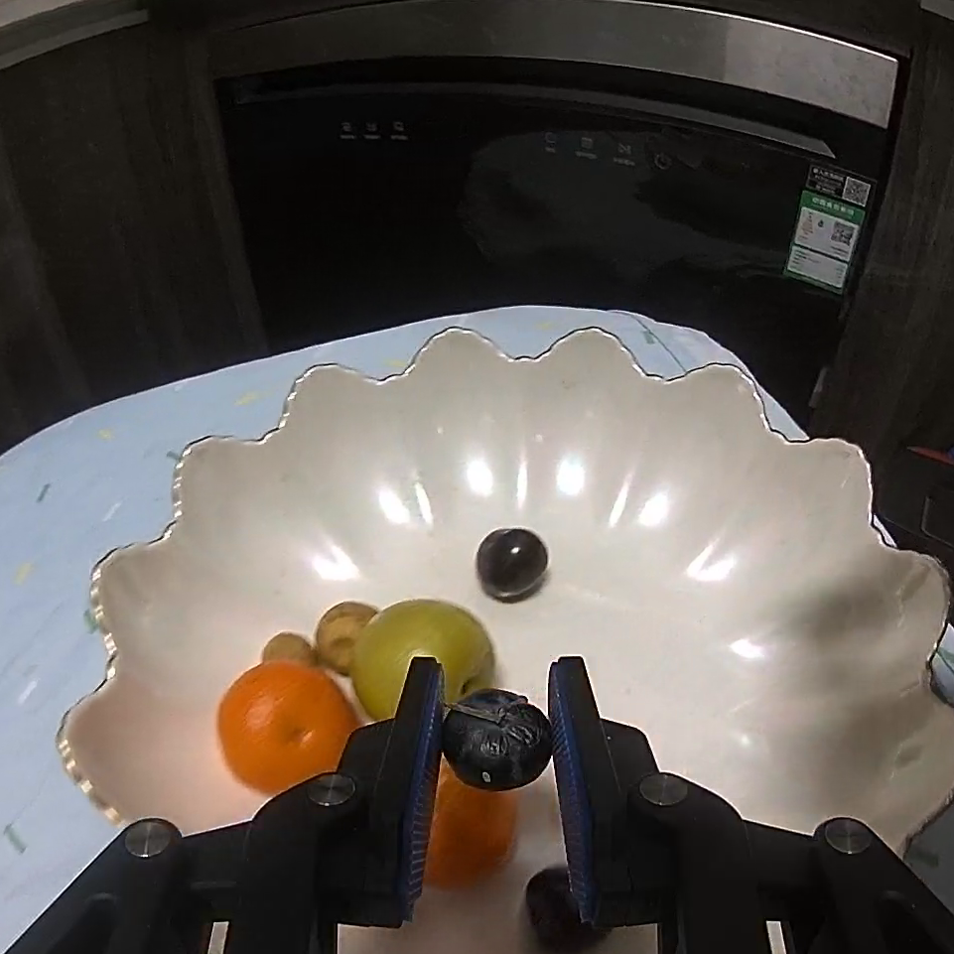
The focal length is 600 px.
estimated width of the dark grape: 2.8 cm
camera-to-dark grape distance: 22.8 cm
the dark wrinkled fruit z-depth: 10.9 cm
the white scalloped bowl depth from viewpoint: 23.9 cm
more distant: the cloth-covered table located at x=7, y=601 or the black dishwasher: The black dishwasher
